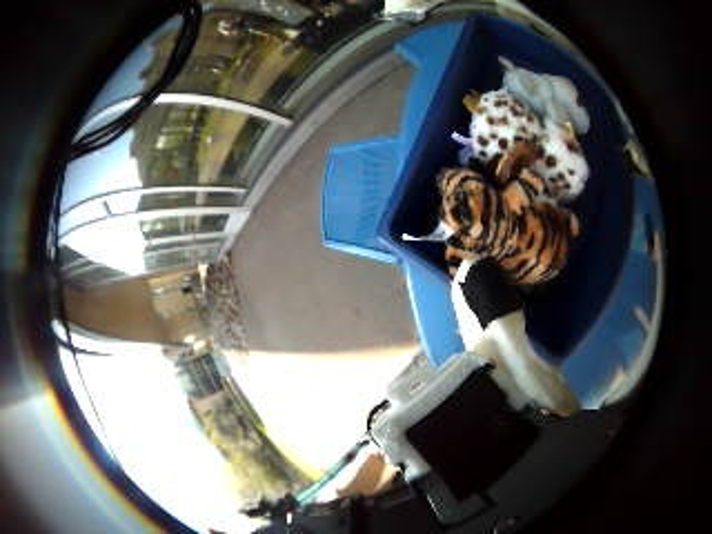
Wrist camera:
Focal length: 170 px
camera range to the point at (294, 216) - 1629 millimetres
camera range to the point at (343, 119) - 1100 millimetres
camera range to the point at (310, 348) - 1830 millimetres
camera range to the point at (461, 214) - 121 millimetres
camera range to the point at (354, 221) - 673 millimetres
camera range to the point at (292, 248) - 1726 millimetres
